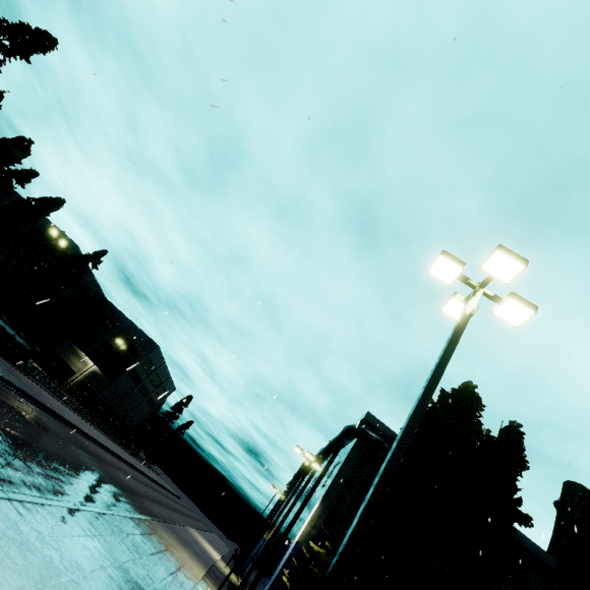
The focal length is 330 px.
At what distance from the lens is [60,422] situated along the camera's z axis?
27518 millimetres

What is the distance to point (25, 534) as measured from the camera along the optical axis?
800 cm

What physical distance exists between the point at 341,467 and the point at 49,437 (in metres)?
19.7

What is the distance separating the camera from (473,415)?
54.0 feet

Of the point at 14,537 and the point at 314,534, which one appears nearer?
the point at 14,537

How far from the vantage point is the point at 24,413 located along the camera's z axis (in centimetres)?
1968

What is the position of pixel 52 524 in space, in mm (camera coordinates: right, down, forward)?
(-6741, 6418, 9643)

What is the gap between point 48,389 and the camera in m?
35.4

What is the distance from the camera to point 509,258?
670cm

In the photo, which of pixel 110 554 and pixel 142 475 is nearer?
pixel 110 554

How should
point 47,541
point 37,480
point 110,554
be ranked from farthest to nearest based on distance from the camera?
point 37,480, point 110,554, point 47,541

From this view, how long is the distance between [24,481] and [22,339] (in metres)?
23.0

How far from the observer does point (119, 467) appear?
117ft

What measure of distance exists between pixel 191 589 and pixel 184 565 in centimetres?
410

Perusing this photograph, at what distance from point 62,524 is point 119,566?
2662 millimetres

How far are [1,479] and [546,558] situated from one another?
33.6m

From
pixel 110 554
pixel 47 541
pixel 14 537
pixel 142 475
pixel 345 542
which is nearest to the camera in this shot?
pixel 345 542

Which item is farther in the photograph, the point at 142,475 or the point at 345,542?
the point at 142,475

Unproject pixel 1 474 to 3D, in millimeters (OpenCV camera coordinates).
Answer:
(-8818, 5417, 10433)

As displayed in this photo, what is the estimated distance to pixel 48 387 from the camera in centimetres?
3526

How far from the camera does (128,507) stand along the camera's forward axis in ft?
74.2

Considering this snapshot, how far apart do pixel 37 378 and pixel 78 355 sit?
22.4 m

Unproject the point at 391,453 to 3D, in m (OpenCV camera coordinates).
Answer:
(1.57, 2.52, 5.21)
